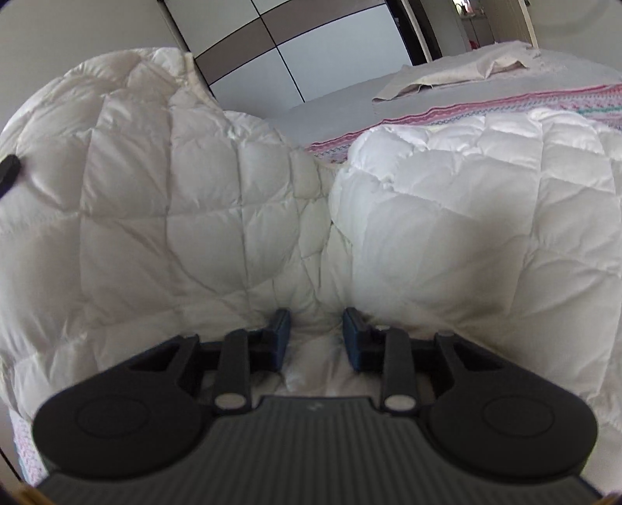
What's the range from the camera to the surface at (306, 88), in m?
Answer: The surface at (306, 88) sits about 1.919 m away.
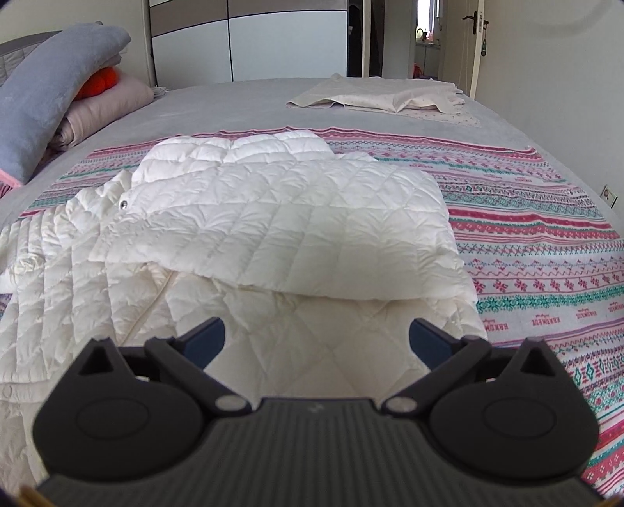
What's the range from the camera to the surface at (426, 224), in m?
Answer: The surface at (426, 224) sits about 0.254 m away.
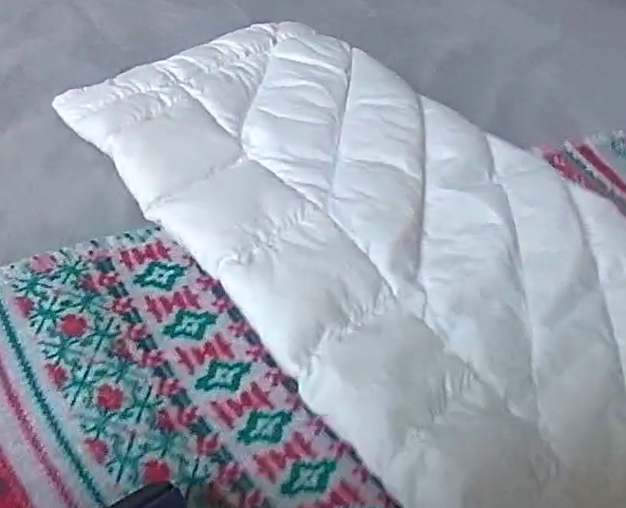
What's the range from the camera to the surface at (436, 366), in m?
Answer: The surface at (436, 366) sits about 0.188 m away.
